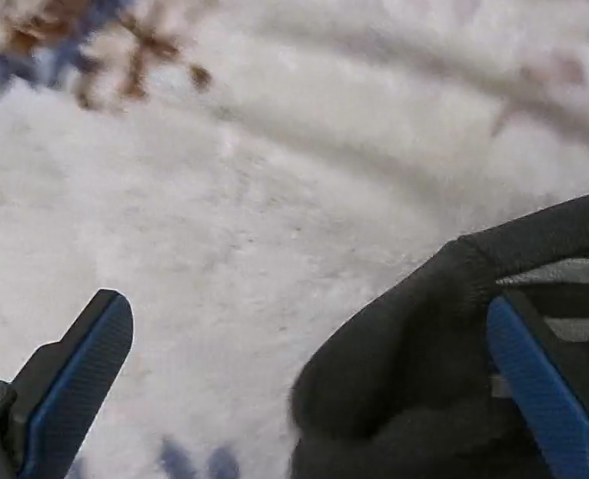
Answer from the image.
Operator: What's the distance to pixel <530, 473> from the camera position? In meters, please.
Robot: 0.11 meters
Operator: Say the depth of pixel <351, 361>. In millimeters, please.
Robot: 125 millimeters
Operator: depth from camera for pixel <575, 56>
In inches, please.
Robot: 5 inches
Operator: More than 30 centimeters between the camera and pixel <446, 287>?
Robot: Nope
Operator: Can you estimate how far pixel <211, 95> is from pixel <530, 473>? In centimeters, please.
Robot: 16 centimeters
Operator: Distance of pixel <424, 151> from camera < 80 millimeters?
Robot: Nope
